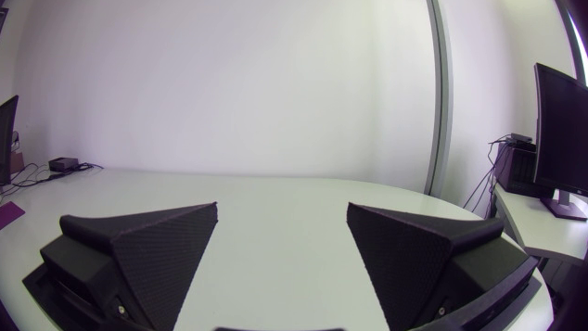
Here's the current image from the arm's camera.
depth check: the spot at column 396, row 124 beyond the spot at column 313, row 224?
(a) No
(b) Yes
=> (b)
For this image, determine the depth of the spot at column 155, row 131.
(a) 1.584 metres
(b) 0.728 metres
=> (b)
Based on this photo, what's the distance between the spot at column 409, row 7 and the spot at column 162, row 36?
(a) 2.359 metres
(b) 1.080 metres
=> (b)
